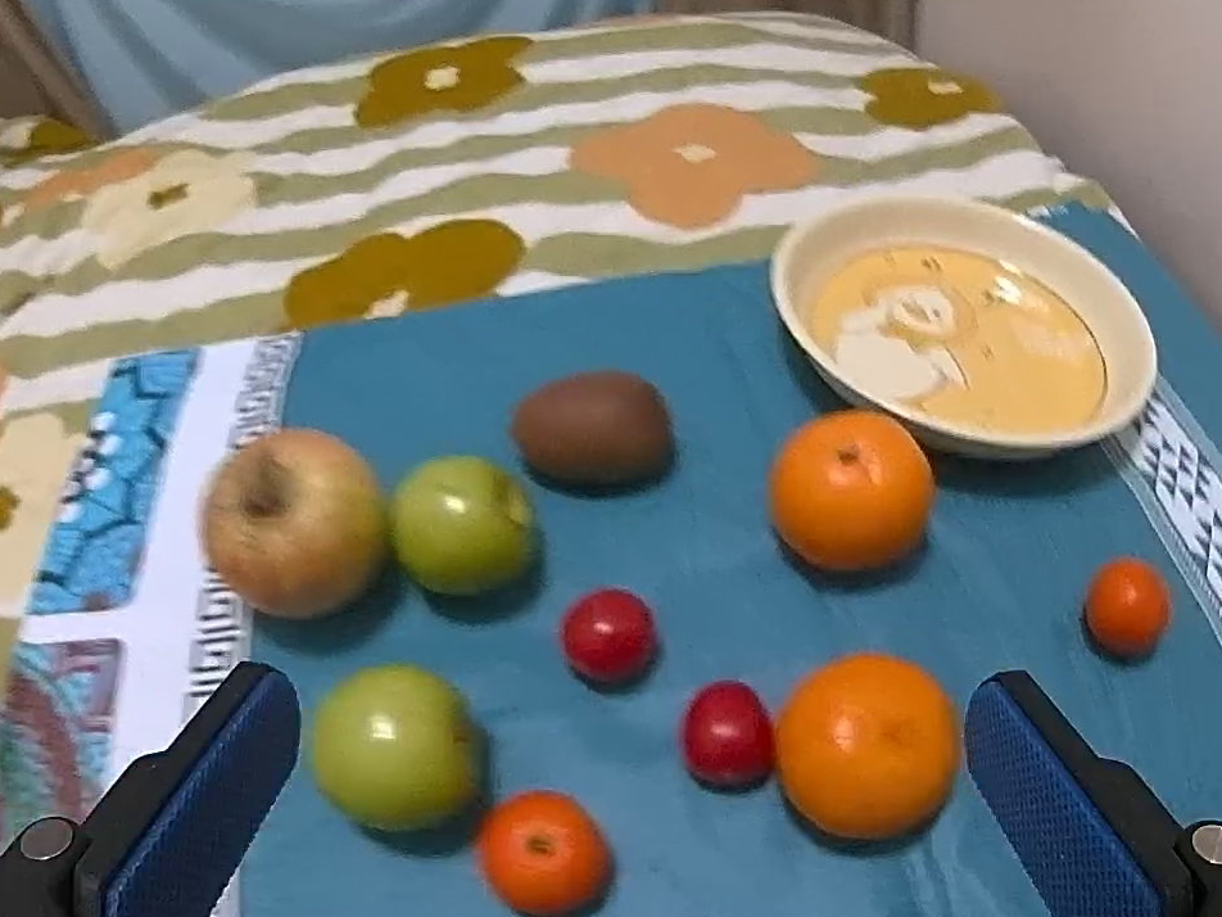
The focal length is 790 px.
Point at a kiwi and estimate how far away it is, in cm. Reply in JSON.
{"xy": [591, 427], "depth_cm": 31.5}
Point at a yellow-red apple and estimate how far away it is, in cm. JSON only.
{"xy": [295, 520], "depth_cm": 25.6}
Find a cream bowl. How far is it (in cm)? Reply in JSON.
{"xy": [1128, 329], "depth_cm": 35.2}
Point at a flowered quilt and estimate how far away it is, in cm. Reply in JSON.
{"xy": [383, 199], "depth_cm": 87.7}
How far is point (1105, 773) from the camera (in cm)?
7.6
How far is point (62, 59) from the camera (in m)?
1.154
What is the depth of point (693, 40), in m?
1.120
